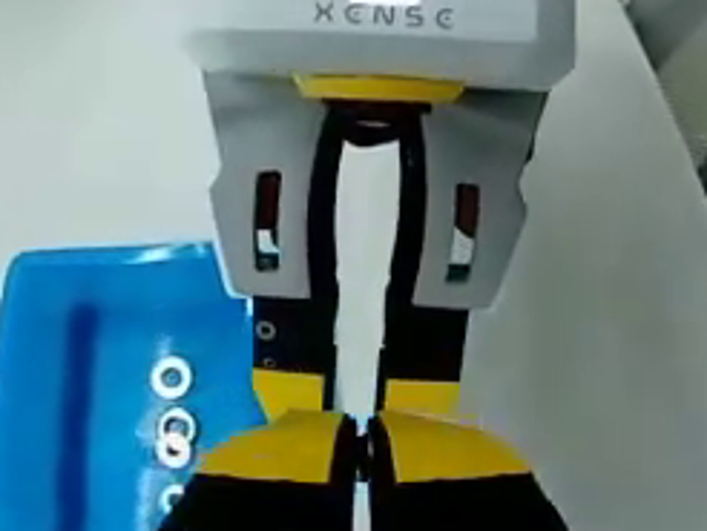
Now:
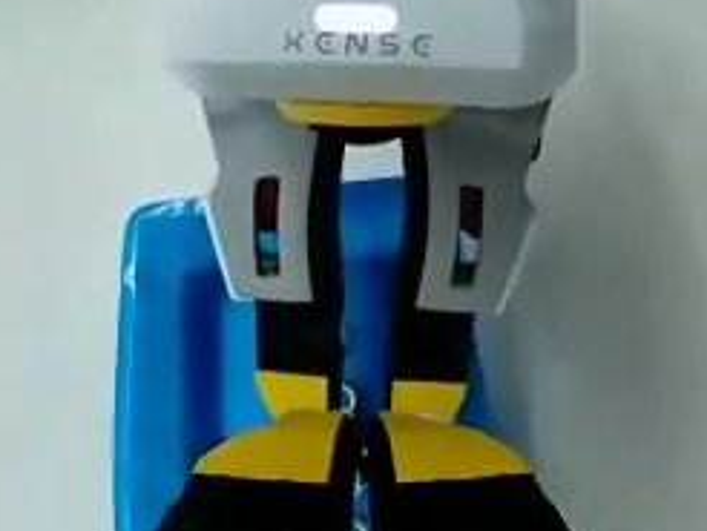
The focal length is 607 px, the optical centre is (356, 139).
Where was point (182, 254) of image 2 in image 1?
[69, 295]
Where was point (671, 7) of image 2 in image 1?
hidden
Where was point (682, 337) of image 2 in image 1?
[515, 402]
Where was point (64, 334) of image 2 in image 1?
out of view
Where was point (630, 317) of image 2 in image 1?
[463, 379]
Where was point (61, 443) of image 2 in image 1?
out of view
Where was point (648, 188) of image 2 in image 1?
hidden
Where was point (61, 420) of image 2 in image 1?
out of view
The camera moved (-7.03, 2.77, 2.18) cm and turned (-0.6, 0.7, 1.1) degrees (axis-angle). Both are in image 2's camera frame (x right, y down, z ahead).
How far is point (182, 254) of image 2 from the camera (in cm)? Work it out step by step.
In image 1: (69, 295)
Lens distortion: too large to triangulate
Depth by eye ≈ 23.7 cm
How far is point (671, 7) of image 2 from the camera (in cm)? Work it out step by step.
In image 1: hidden, so can't triangulate
Depth by eye ≈ 33.6 cm
